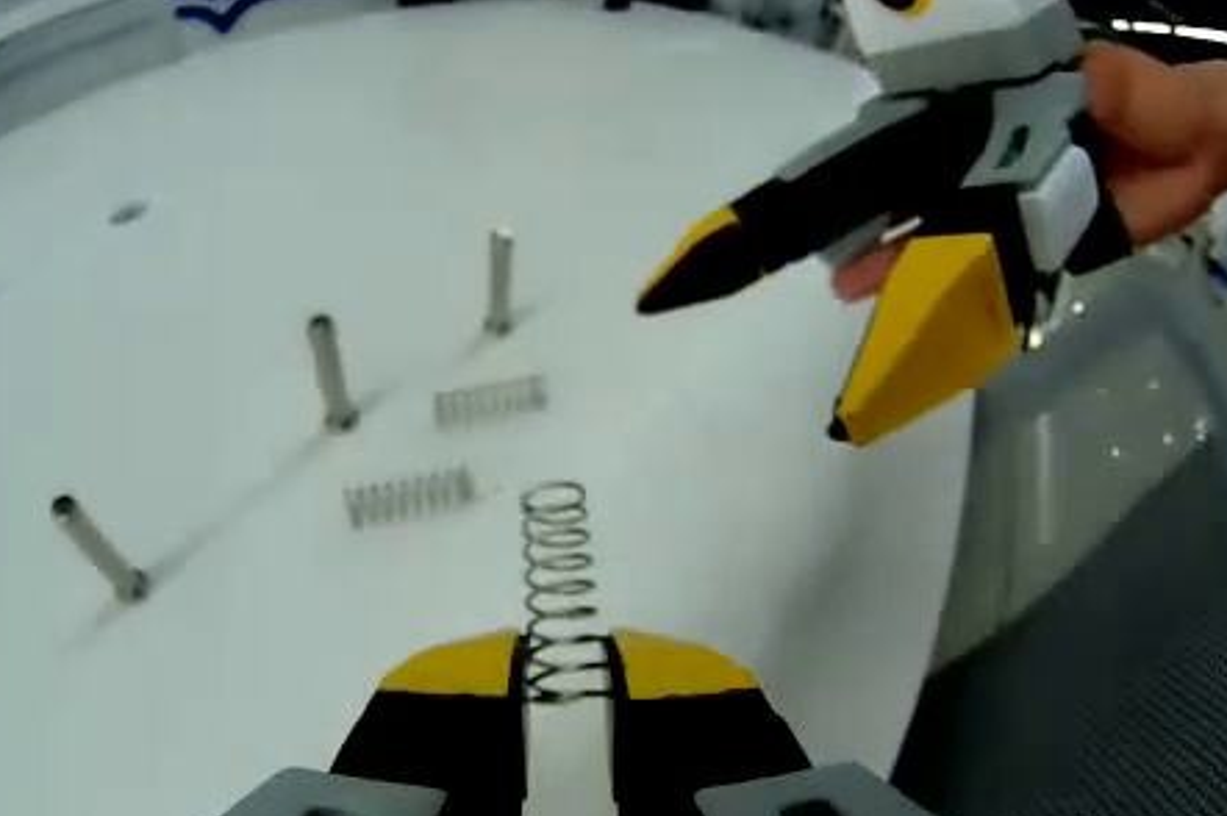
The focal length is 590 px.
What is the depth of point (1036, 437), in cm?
26.4
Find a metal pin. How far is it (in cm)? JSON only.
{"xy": [131, 581], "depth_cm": 17.3}
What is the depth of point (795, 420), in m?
0.287
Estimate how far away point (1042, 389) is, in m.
0.274
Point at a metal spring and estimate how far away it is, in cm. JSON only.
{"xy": [409, 498], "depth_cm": 23.0}
